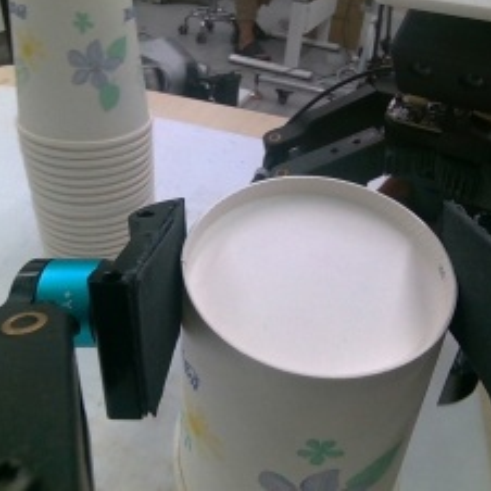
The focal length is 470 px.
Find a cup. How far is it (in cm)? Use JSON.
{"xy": [318, 277], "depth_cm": 9.4}
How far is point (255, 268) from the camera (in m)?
0.095
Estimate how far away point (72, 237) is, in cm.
27.3
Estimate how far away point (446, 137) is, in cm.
17.6
